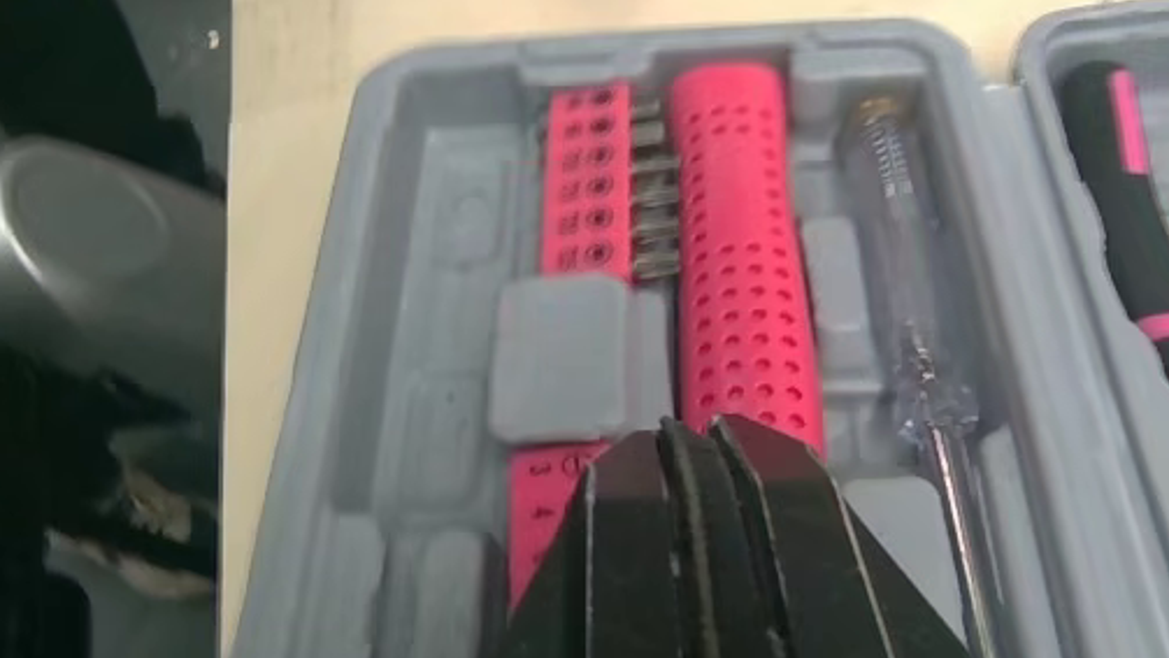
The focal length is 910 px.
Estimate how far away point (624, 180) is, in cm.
16.4
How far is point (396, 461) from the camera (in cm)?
15.4
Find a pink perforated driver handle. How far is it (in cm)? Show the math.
Location: (747, 356)
Edges: (682, 263), (800, 257)
Size in the image = √((800 − 682)² + (263 − 257)²) = 118 px
True size ≈ 2.0 cm
Distance = focal length × true size / size in the image = 910 × 2.0 / 118 = 15.4 cm
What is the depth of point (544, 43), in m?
0.18
